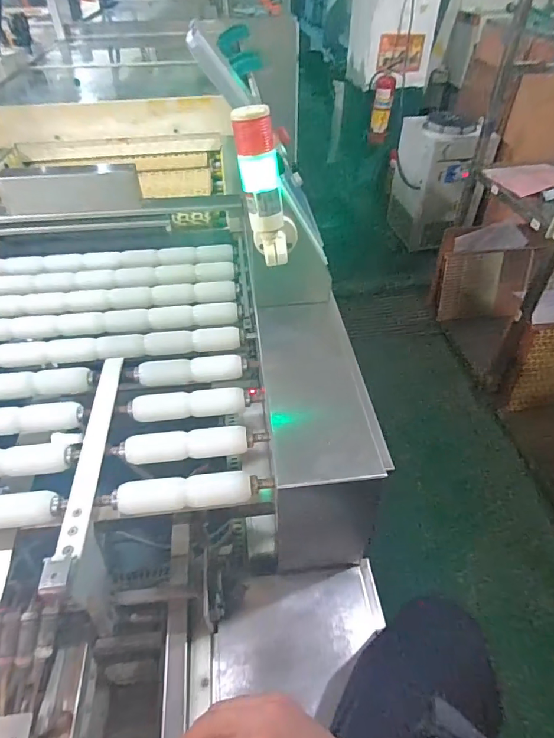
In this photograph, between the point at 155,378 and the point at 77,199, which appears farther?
the point at 77,199

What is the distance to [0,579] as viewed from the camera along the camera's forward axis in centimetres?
58.3

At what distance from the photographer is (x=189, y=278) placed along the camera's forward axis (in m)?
0.962

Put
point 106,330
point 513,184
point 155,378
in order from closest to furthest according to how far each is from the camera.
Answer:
1. point 155,378
2. point 106,330
3. point 513,184

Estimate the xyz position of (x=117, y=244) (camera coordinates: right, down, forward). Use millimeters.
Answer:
(-381, -299, 1042)

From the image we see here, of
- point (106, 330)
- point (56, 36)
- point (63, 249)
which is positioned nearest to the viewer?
point (106, 330)

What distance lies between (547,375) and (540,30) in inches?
58.77

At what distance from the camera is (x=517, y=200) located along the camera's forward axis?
155.3 centimetres

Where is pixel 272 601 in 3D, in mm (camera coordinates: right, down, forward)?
(-7, 363, 677)

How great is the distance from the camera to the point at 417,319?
7.491 ft

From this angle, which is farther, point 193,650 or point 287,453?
point 193,650

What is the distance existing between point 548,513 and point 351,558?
1046 mm

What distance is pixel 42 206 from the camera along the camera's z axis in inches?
40.76

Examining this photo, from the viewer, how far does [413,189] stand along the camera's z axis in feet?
7.685

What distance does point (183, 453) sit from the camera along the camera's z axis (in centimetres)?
65.5

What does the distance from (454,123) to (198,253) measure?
6.043 feet

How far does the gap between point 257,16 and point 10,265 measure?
84.08 inches

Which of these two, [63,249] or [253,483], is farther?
[63,249]

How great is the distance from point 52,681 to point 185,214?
101.4 centimetres

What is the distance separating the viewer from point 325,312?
2.552 ft

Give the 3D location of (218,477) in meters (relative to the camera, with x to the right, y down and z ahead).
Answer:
(-0.081, 0.151, 0.607)

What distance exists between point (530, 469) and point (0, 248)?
5.673ft

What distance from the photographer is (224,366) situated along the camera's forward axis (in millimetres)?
786
